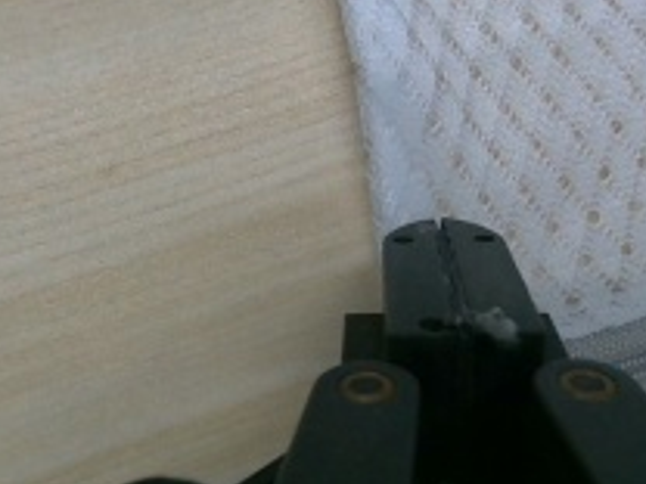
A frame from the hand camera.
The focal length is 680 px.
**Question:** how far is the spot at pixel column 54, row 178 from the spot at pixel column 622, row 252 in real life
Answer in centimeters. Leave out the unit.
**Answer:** 9.3

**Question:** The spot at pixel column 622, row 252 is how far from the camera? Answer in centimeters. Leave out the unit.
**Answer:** 10.5

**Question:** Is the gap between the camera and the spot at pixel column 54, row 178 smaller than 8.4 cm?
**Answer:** No

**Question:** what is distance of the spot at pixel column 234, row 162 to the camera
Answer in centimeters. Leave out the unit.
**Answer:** 11.5

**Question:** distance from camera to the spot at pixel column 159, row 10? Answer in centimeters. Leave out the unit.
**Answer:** 11.5

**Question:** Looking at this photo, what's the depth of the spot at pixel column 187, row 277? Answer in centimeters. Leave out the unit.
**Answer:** 11.5

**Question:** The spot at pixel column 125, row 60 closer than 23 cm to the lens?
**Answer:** Yes

